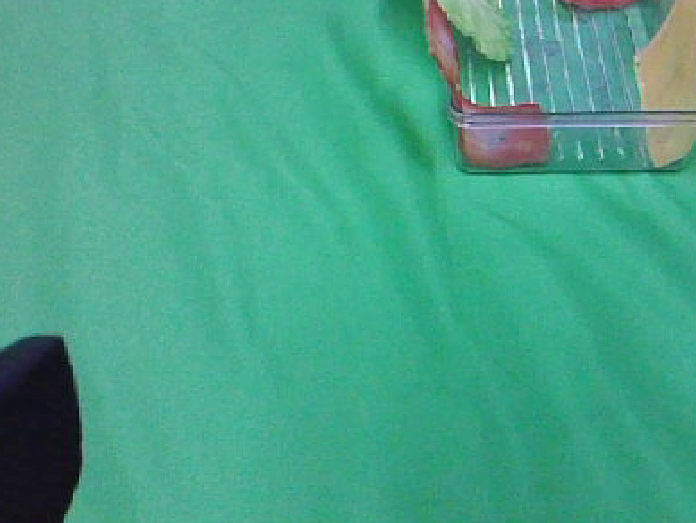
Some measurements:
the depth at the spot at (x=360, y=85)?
roughly 49.1 cm

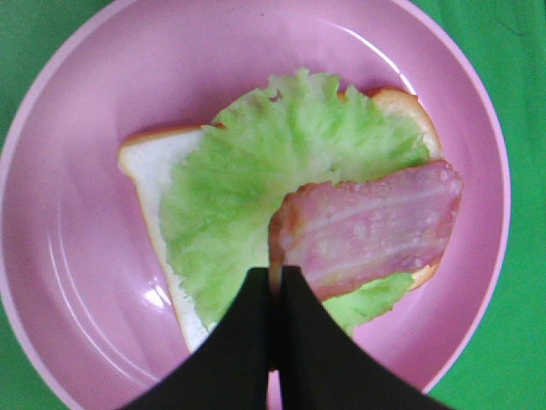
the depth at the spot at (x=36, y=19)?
roughly 16.2 cm

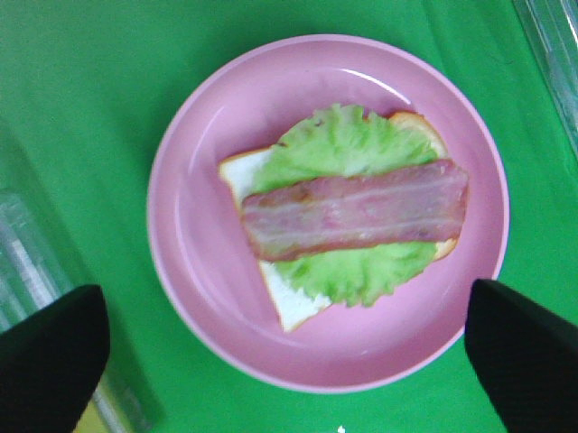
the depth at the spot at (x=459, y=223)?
roughly 26.2 cm

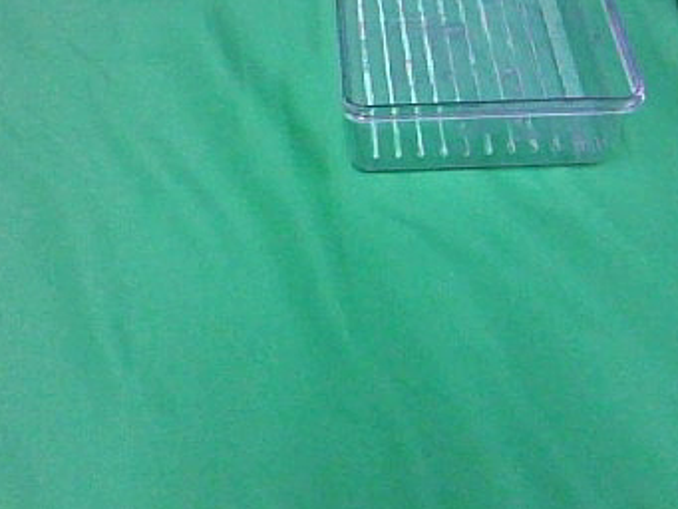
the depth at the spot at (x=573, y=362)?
roughly 40.3 cm

